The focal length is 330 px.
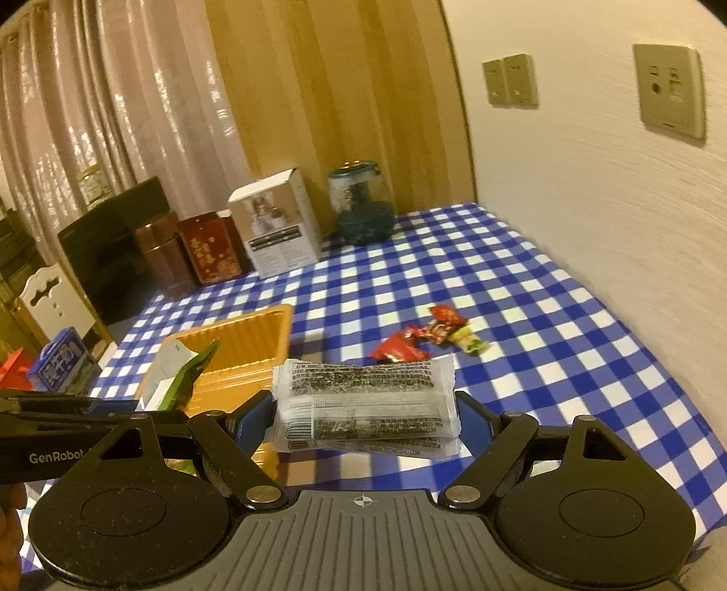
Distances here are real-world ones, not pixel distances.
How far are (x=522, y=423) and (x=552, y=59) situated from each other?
0.477m

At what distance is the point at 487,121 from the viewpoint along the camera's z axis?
57.8 centimetres

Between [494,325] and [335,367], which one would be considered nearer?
[335,367]

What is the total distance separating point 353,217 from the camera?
0.664m

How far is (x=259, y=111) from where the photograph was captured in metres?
0.619

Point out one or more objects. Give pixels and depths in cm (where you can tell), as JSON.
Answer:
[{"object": "tray", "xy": [255, 337], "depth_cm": 45.3}, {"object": "blue box", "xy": [64, 364]}]

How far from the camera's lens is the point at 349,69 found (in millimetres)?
589

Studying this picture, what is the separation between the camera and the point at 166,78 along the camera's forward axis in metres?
1.124

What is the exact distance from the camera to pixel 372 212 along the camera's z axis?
65.8 cm

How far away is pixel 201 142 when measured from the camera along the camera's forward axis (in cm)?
135.7

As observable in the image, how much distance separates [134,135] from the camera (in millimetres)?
1241

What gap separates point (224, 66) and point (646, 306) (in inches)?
33.87

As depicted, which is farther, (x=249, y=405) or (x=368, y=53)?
(x=368, y=53)

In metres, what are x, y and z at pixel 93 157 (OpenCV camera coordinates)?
(-1.425, -0.837, 1.234)

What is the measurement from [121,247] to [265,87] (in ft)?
2.028

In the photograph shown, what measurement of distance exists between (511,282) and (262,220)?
462 millimetres

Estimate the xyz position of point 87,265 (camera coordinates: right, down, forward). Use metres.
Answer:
(-0.886, -0.160, 0.823)

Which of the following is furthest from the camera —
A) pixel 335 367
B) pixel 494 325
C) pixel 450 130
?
pixel 450 130
